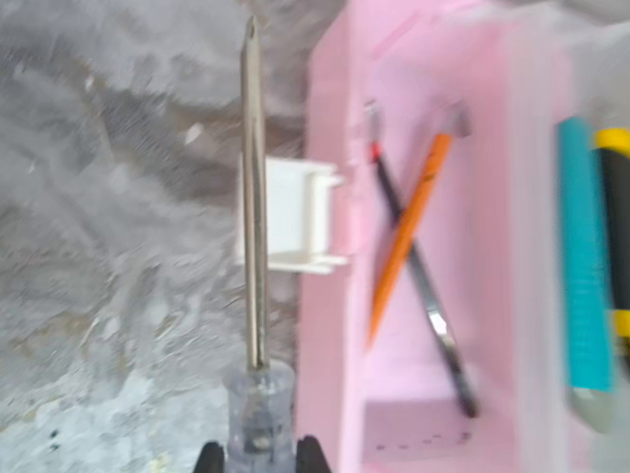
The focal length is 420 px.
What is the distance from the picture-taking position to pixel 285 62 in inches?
10.87

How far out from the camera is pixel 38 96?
0.676ft

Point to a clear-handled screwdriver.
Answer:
[255, 259]

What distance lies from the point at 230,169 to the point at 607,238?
0.22 metres

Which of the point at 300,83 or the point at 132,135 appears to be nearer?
the point at 132,135

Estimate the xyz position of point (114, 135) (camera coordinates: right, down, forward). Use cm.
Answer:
(-11.3, -5.3, 22.2)

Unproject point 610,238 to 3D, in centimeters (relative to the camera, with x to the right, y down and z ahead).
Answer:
(16.5, 0.0, 26.6)

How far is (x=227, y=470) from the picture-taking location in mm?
82

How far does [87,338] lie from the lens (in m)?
0.21

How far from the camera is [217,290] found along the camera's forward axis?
24.0cm

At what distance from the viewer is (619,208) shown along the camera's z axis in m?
0.27

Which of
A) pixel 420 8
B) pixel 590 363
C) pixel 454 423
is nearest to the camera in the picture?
pixel 590 363

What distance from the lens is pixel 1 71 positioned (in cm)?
19.9

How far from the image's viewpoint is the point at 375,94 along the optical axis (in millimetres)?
302

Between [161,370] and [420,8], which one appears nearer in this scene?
[161,370]

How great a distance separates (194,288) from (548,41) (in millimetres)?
241

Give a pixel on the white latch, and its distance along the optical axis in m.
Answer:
[294, 220], 0.201 m

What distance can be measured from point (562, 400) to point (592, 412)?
0.03 meters

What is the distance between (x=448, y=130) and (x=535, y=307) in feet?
0.46
